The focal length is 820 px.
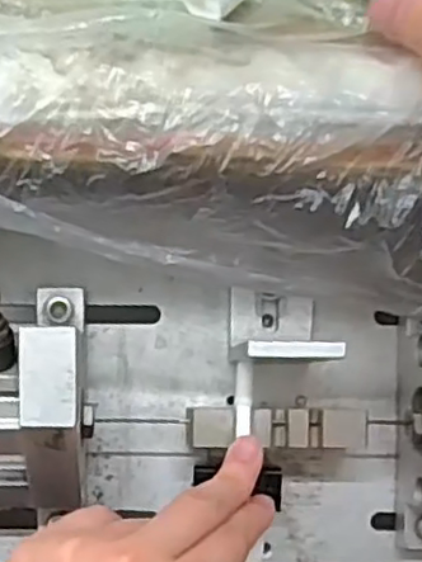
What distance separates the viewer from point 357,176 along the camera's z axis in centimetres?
26.9

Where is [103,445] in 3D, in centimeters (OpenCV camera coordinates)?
(-4.7, 7.2, 34.9)

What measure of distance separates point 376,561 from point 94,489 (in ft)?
0.423

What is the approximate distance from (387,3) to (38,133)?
122 mm

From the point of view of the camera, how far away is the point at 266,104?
266 millimetres

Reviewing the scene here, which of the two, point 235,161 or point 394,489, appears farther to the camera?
point 394,489

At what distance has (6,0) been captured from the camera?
0.297 meters

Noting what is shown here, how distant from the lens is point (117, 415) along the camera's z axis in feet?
1.157

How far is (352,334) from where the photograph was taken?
367 mm

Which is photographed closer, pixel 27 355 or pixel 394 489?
pixel 27 355

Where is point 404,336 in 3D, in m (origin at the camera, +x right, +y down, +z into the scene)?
(0.084, 0.025, 0.367)

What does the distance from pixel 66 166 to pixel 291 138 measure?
70 millimetres

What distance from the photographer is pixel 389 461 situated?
1.183 ft

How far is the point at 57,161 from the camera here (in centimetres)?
26.3

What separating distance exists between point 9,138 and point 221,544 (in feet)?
0.486

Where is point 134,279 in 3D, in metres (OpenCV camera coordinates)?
(-0.033, 0.000, 0.357)

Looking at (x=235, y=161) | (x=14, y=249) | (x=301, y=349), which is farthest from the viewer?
(x=14, y=249)

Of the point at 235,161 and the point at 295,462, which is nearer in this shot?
the point at 235,161

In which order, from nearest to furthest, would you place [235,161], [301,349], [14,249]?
[235,161] < [301,349] < [14,249]

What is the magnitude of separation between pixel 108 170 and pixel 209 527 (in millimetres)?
122

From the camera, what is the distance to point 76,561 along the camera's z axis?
24.1 centimetres

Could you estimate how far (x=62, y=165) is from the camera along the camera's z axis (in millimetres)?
263

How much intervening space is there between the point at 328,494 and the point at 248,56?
18.7 cm
